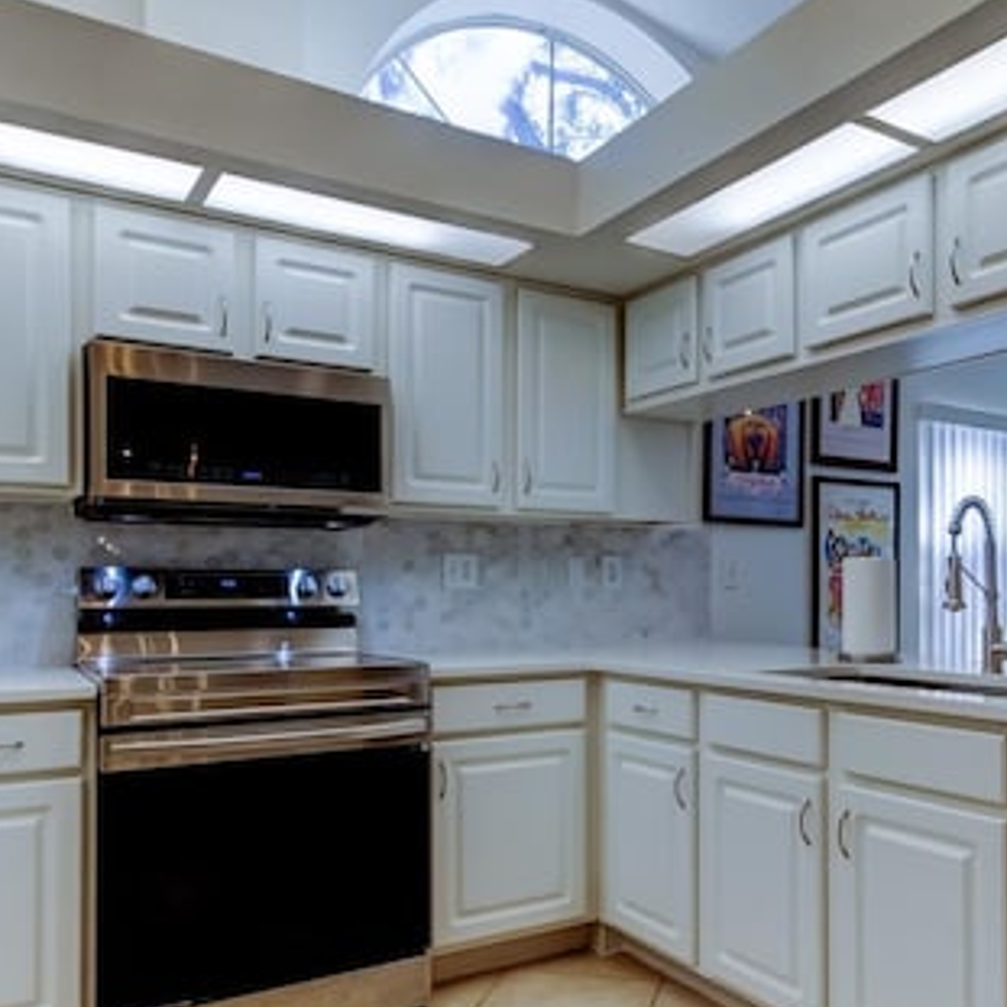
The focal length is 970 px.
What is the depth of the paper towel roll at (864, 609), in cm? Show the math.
Edges: (868, 556), (868, 662)
Real size ≈ 28.2 cm
Apparent size = 662 - 556 = 106 px
Depth = focal length · real size / apparent size = 970 · 28.2 / 106 = 258.1 cm
